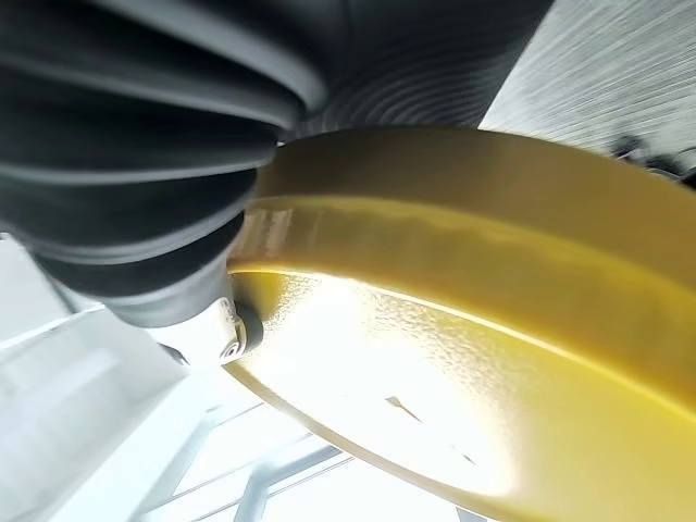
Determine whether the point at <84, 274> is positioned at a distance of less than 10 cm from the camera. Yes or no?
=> Yes
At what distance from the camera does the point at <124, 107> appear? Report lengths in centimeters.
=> Around 4.8 cm
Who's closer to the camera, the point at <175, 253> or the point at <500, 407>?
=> The point at <175, 253>
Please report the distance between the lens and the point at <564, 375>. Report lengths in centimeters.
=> Around 13.5 cm
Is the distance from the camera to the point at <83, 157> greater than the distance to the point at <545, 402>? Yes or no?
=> No
